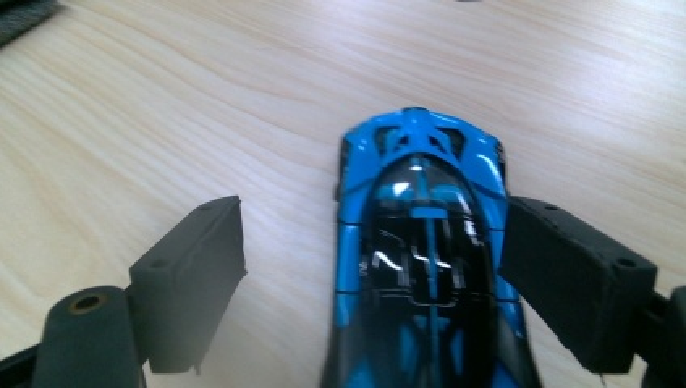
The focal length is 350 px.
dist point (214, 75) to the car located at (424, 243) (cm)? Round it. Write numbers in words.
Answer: sixteen centimetres
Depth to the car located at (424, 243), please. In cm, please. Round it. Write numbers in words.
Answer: twelve centimetres
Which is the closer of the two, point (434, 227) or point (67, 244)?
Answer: point (434, 227)
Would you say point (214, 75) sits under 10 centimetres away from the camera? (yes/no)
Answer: no
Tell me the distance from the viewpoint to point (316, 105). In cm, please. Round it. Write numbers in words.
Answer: nineteen centimetres
